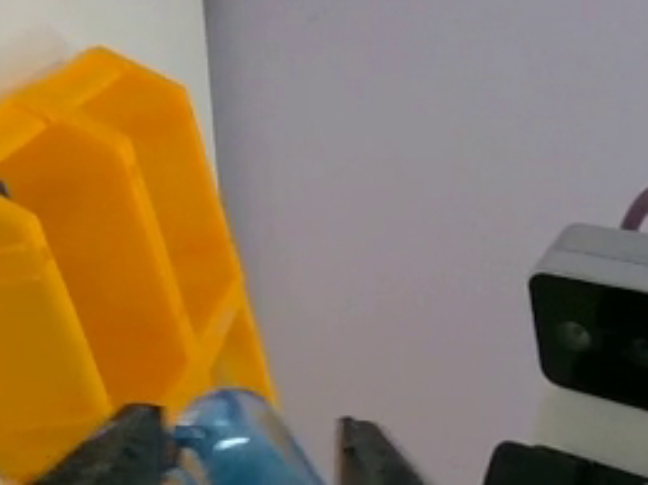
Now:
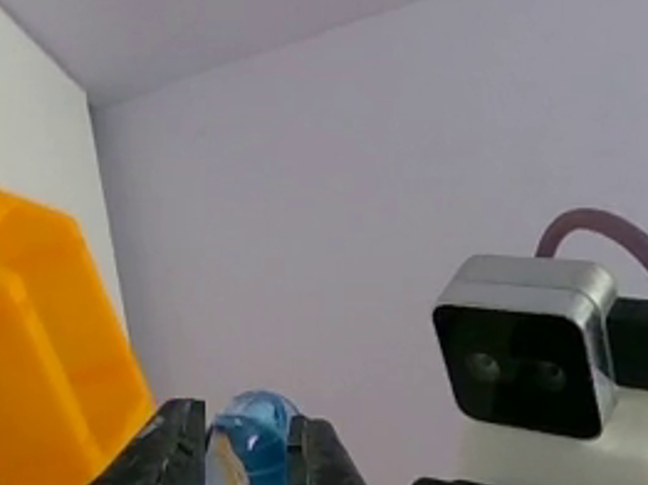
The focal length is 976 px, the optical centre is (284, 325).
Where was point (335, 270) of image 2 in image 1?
[439, 173]
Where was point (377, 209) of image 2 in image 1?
[491, 113]
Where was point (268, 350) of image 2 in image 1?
[362, 248]
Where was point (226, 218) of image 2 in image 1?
[333, 109]
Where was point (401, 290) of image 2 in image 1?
[507, 201]
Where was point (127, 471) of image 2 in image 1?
on the gripper
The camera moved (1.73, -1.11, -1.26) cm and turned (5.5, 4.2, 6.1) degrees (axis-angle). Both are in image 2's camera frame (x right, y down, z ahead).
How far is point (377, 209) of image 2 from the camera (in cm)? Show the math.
In image 1: (491, 113)
Lens distortion: small
Without the rotation = (491, 113) rotated by (-5.5, -4.2, -6.1) degrees = (397, 195)
Disparity in x = 397 − 377 = 20 px
Pixels from centre = 397 − 284 = 113 px
Depth = (focal length × move right − pixels from centre × move ahead) / disparity = (976 × 1.73 − 113 × (-1.26)) / 20 = (1688.48 − (-142.38)) / 20 = 1830.86 / 20 = 91.5 cm
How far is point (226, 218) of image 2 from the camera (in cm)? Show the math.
In image 1: (333, 109)
Lens distortion: small
Without the rotation = (333, 109) rotated by (-5.5, -4.2, -6.1) degrees = (243, 205)
Disparity in x = 243 − 226 = 17 px
Pixels from centre = 243 − 284 = -41 px
Depth = (focal length × move right − pixels from centre × move ahead) / disparity = (976 × 1.73 − (-41) × (-1.26)) / 17 = (1688.48 − 51.66) / 17 = 1636.82 / 17 = 96.3 cm
